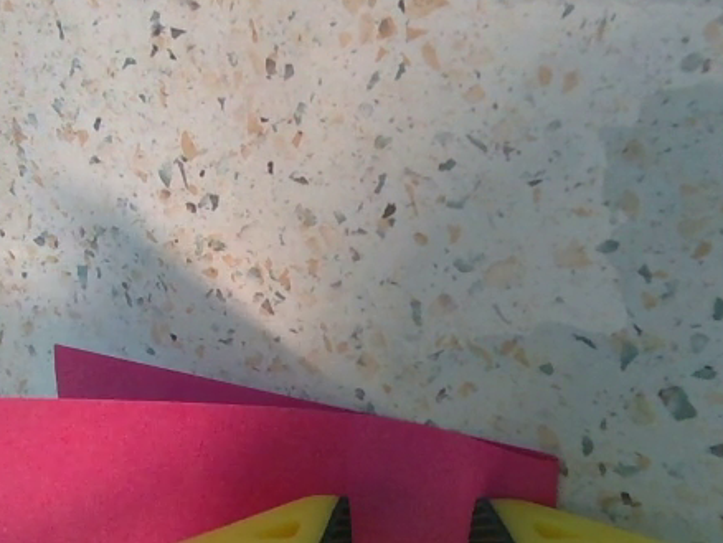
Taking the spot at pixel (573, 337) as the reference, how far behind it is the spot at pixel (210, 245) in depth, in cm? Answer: 2.5
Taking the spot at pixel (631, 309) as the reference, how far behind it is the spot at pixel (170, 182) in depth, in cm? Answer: 3.1
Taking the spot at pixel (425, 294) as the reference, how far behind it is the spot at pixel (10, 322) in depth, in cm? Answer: 4.2
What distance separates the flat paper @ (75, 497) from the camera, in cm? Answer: 12.0
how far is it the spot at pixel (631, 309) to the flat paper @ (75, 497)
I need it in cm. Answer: 10.2
